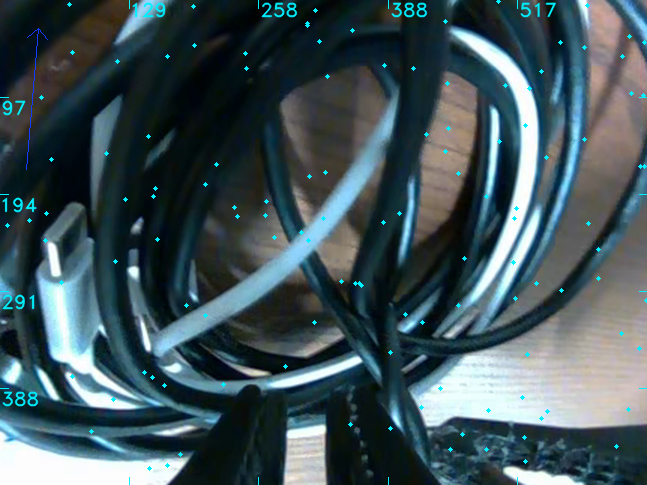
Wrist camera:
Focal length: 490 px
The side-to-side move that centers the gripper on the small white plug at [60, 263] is 3.7 centimetres left.
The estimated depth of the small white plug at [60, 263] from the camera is 7.5 centimetres.
